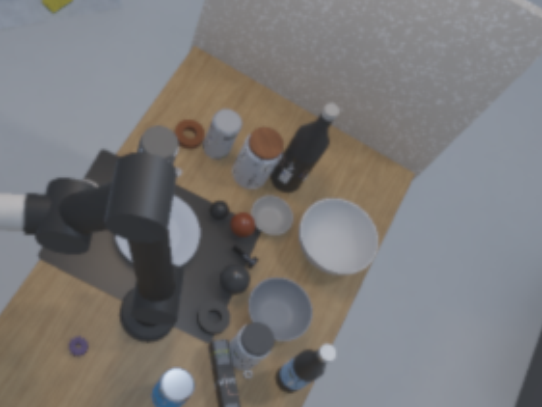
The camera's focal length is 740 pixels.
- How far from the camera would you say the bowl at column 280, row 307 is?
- 1.62 metres.
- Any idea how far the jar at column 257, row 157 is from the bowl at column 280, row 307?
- 0.33 metres.
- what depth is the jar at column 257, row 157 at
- 1.61 metres.
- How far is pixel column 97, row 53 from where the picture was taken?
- 2.77 metres.
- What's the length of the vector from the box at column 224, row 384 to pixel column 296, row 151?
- 0.52 metres.
